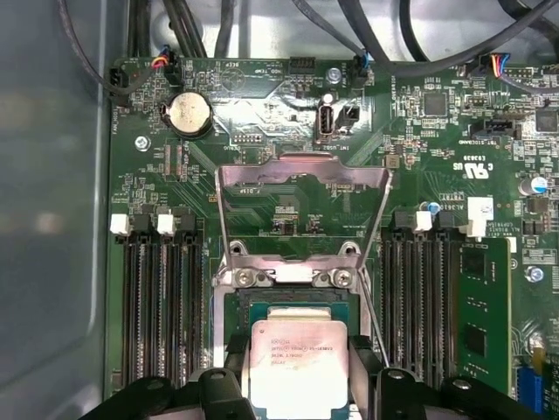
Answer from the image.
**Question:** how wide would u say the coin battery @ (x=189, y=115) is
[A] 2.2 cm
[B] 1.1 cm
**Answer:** A

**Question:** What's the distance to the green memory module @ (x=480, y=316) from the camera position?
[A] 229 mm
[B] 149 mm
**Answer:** B

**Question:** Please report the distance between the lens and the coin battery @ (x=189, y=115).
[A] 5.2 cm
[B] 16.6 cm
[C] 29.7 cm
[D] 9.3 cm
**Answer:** B

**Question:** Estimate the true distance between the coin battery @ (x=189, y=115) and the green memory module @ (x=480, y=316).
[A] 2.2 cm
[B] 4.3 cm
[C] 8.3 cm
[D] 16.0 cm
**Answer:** D

